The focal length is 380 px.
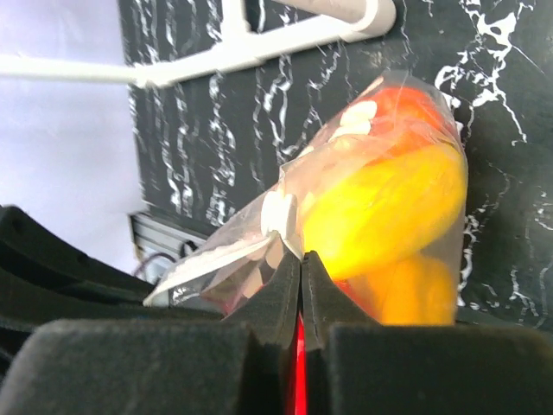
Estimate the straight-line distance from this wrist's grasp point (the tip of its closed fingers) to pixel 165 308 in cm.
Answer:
8.7

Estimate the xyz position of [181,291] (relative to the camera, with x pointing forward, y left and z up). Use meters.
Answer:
(0.194, 0.048, -0.043)

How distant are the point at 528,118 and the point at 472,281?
14.9cm

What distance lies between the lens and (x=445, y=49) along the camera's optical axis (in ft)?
1.00

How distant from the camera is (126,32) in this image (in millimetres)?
659

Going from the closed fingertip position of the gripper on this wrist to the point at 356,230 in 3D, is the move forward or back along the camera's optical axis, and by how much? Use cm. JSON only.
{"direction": "forward", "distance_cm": 5.3}

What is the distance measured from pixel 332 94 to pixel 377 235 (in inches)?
9.11

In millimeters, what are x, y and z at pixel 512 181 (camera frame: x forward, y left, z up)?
(289, -192, 22)

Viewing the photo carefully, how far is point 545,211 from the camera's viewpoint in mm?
276

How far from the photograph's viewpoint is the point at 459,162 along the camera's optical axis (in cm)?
23.2

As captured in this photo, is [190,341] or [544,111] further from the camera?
[544,111]

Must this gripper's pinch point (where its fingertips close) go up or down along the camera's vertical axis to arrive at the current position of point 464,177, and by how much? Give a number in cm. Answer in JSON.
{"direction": "up", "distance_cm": 4.0}

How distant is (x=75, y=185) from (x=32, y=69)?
10.54 inches

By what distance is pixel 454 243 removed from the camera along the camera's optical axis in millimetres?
248

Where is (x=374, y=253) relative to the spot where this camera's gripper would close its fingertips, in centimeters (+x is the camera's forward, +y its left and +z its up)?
(5.7, -4.5, -0.5)

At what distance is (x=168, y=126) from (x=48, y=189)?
0.24 meters

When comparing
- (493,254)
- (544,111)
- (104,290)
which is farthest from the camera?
(493,254)

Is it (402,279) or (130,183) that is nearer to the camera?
(402,279)

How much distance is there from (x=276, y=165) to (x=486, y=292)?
0.899ft

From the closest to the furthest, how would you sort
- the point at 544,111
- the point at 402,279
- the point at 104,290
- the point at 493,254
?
the point at 104,290, the point at 402,279, the point at 544,111, the point at 493,254

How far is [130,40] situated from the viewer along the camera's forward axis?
0.65 meters

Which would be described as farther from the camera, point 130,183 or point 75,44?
point 130,183

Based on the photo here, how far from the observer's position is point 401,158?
0.22 m

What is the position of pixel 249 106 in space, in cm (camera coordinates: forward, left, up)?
(48.6, 3.4, 12.9)

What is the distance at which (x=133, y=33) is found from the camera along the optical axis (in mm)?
642

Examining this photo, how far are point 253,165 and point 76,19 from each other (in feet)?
1.37

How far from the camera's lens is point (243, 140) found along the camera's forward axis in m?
0.51
